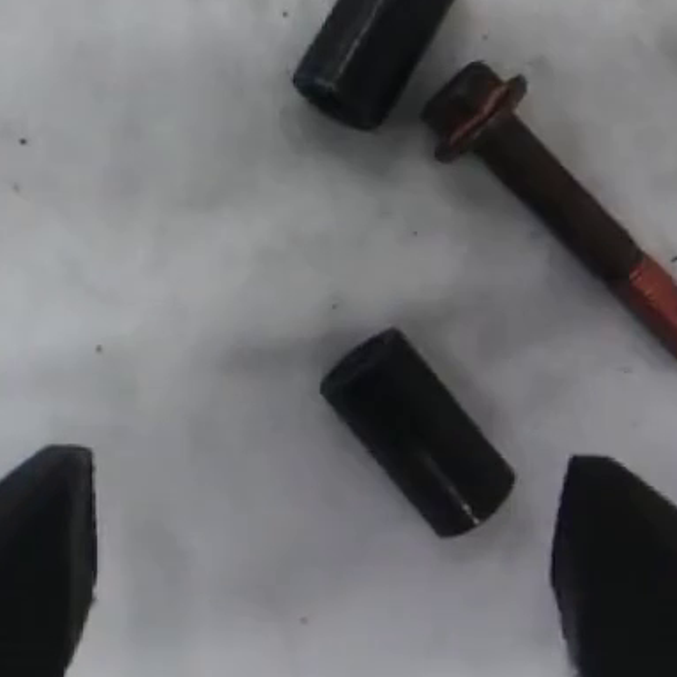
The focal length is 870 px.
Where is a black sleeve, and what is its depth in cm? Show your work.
Location: (416, 433)
Opposite edges: (351, 350), (486, 518)
Span in pixels = sqrt((486 - 351)^2 + (518 - 350)^2) = 216 px
Actual span ≈ 3.7 cm
Distance = focal length * actual span / span in pixels = 870 * 3.7 / 216 = 14.9 cm
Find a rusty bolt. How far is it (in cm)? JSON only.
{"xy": [575, 221], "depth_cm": 16.2}
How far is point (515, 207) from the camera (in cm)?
16.7
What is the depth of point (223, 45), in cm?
15.9
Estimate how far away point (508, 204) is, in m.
0.167
